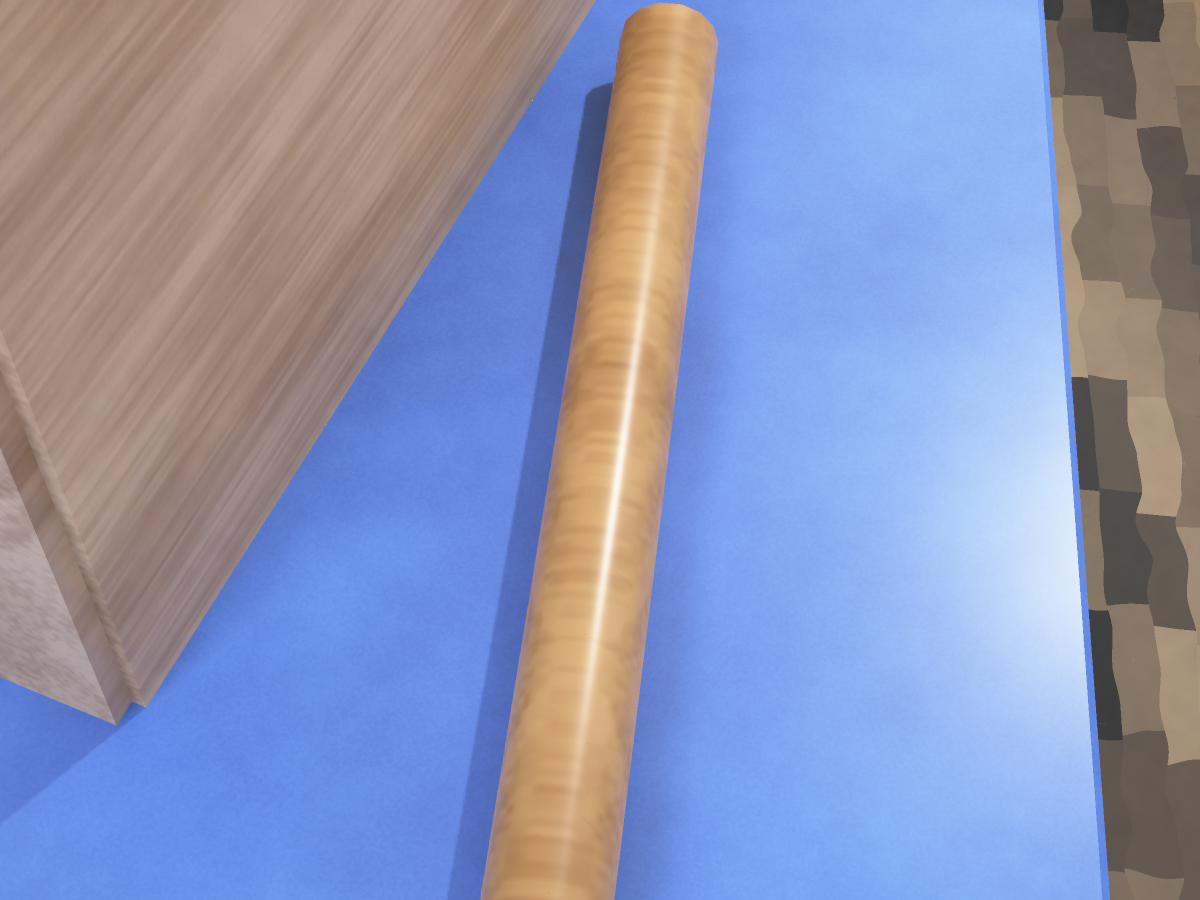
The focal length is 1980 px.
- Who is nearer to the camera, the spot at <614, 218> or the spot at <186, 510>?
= spot at <186, 510>
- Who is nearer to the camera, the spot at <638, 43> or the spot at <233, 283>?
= spot at <233, 283>
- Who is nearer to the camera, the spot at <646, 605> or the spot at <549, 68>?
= spot at <646, 605>
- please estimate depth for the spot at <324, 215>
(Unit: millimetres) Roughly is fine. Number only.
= 411
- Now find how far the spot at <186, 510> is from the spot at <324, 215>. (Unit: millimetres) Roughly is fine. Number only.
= 68
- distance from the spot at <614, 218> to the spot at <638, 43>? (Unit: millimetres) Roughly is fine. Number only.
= 58
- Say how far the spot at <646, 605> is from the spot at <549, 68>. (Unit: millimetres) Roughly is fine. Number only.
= 173
